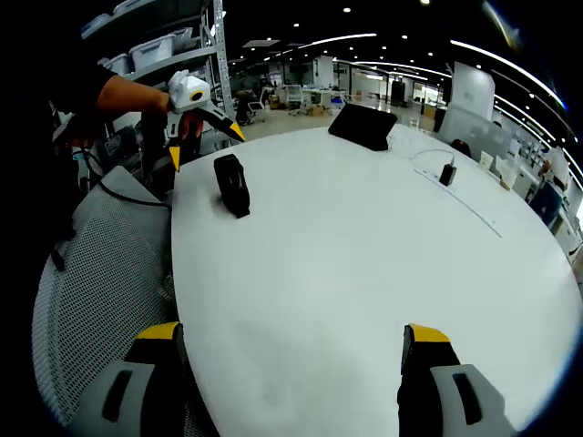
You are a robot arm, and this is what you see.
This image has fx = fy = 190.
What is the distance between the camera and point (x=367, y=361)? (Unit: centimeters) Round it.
15 cm
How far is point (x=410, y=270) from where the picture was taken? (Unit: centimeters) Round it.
22 cm
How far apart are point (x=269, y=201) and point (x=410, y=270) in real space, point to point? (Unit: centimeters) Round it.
25 cm
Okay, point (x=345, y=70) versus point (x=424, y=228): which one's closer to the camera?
point (x=424, y=228)
